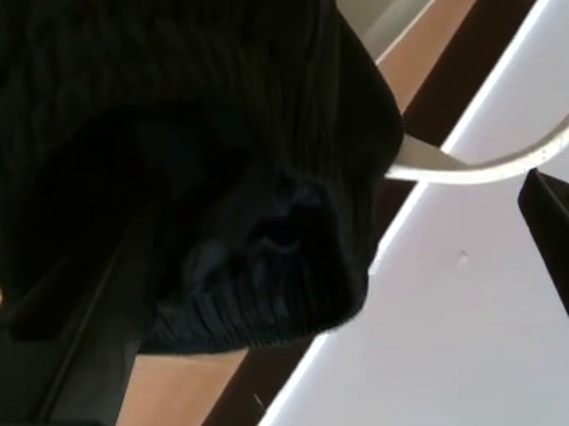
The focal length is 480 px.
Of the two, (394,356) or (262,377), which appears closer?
(394,356)

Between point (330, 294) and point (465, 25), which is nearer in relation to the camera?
point (330, 294)

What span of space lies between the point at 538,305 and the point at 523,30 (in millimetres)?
401

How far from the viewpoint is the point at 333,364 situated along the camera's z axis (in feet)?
2.406

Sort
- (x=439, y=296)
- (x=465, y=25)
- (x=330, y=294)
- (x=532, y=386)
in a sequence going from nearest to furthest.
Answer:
(x=330, y=294)
(x=532, y=386)
(x=439, y=296)
(x=465, y=25)

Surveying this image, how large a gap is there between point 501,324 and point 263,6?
1.877 feet

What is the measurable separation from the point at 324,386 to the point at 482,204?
0.355 meters

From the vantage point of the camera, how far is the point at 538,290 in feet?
1.872

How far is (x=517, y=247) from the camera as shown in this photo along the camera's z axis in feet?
1.977

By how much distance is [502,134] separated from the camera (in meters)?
0.664

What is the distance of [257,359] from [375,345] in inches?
8.56

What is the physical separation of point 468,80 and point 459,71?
2.5cm

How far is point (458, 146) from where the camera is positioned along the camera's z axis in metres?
0.701

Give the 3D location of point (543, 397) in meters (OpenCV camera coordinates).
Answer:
(0.294, 0.210, 0.534)

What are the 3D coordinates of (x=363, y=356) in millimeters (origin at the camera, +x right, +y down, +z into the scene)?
(116, 210, 703)

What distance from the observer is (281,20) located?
0.128m

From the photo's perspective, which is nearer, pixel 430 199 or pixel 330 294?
pixel 330 294

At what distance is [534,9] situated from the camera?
2.250ft

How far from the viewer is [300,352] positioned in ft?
2.523

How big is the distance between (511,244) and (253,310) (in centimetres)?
51.9

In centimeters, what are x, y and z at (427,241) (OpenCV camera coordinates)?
(20.7, 4.1, 69.1)

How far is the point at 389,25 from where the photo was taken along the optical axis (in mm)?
281

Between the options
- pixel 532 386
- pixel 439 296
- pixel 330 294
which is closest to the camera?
pixel 330 294
